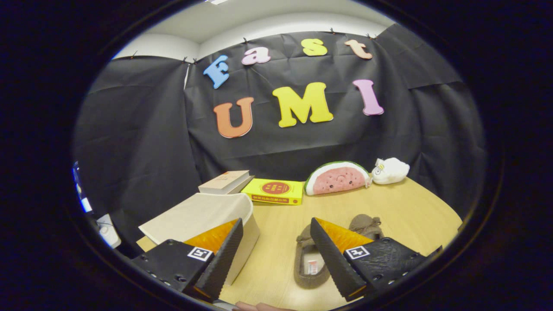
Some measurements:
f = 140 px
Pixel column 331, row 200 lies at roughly 0.510 m from the camera.
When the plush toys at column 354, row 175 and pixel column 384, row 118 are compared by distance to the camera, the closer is the plush toys at column 354, row 175.
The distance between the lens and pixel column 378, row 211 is 0.347 m.
